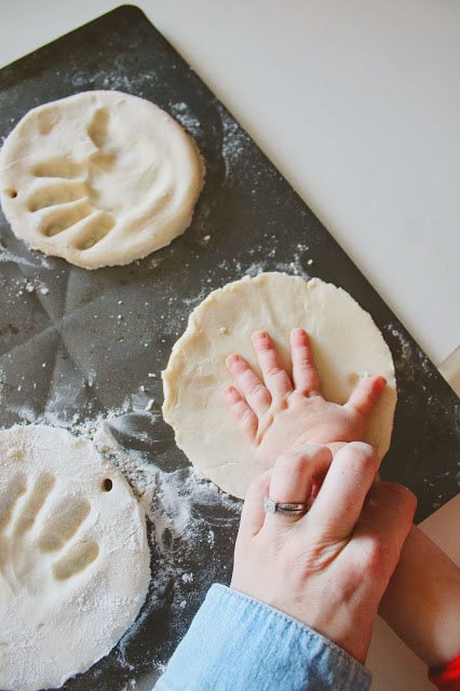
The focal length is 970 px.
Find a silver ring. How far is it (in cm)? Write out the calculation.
Pixel: (284, 507)
Edge pixels: (264, 504), (307, 511)
Size in the image = √((307 - 264)² + (511 - 504)²) = 44 px
True size ≈ 1.9 cm
Distance = focal length · true size / size in the image = 970 · 1.9 / 44 = 41.9 cm
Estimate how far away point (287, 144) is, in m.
0.568
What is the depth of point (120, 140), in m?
0.563
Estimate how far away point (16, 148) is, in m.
0.558
